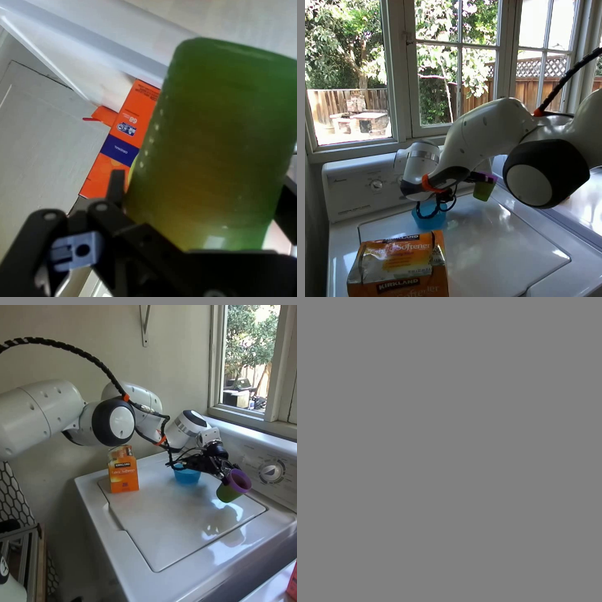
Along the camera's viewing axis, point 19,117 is 140 cm out.
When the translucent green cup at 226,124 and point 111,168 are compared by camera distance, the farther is point 111,168.
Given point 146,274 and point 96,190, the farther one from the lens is point 96,190.
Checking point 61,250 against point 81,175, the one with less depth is point 61,250.
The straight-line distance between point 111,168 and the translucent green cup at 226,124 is 31 cm.
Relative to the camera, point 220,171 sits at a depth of 12 cm.
